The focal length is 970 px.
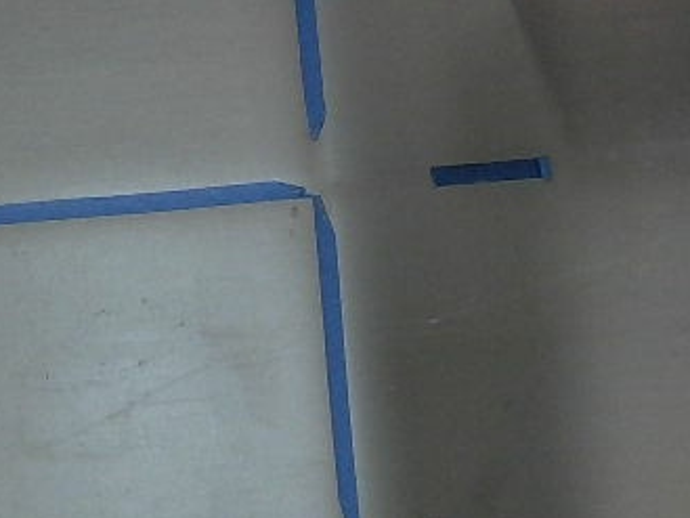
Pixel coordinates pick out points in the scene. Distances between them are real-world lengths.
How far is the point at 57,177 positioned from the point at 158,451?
152mm

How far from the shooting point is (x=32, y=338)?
0.505 meters

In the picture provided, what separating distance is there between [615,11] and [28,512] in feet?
1.310

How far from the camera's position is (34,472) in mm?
515

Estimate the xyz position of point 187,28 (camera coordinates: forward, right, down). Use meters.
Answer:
(0.482, -0.079, -0.116)

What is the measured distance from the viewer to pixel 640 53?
0.486 metres

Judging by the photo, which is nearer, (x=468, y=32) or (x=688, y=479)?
(x=468, y=32)

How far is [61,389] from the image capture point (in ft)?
1.669

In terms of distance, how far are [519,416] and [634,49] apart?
0.197 meters

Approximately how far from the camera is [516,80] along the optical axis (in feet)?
1.601

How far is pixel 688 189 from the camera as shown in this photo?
49.7 cm

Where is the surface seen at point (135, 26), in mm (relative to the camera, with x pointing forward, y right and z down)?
(482, -105, -117)

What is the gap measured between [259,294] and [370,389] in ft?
0.250

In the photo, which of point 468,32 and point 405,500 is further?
point 405,500

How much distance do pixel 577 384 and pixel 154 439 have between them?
0.223 metres

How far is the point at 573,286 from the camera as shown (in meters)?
0.503

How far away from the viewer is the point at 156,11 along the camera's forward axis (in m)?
0.481

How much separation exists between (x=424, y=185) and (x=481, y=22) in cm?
8.7

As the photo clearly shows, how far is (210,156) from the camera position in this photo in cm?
49.2

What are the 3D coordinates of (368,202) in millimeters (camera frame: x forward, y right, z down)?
(496, 12, -29)
